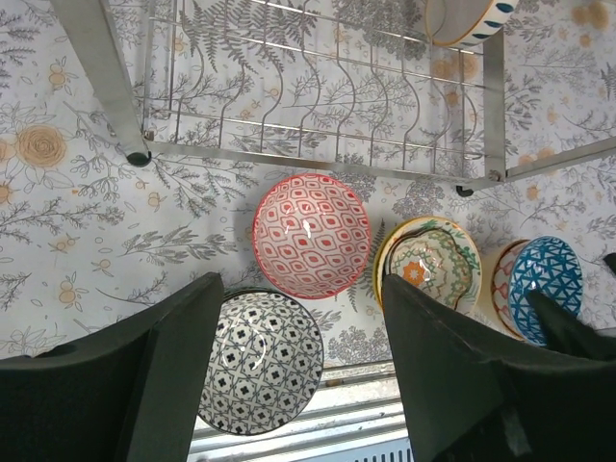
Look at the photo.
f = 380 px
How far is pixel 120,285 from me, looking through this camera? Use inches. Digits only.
13.8
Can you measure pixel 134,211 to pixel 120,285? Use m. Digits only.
0.071
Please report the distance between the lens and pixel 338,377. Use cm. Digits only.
40.9
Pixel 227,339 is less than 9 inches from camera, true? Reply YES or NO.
NO
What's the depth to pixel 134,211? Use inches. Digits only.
14.1
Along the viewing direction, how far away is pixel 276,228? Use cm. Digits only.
38.5
